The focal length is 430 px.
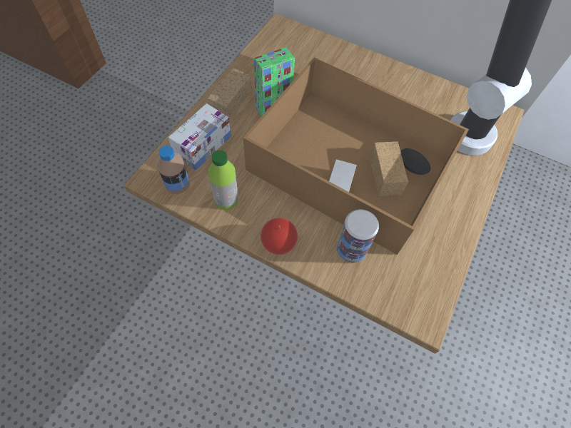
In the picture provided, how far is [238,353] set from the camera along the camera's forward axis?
1533mm

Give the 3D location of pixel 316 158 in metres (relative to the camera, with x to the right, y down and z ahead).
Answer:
(0.075, -0.134, 1.037)

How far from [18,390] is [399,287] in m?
1.35

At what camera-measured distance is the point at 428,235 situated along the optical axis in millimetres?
950

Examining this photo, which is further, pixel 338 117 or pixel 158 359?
pixel 158 359

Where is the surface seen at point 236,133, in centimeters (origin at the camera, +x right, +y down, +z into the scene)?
(-12.2, -20.1, 106.8)

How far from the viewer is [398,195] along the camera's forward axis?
0.99 metres

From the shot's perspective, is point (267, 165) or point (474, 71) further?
point (474, 71)

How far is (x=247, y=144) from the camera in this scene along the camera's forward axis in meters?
0.92

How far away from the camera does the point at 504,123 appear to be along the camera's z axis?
111.9cm

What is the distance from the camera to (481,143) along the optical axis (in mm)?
1037

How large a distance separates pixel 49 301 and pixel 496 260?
1761mm

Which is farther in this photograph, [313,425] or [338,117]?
[313,425]

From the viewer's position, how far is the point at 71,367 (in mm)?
1489

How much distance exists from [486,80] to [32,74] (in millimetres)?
2146

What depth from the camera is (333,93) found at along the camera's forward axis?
1088 millimetres

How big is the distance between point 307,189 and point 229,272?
33.42 inches
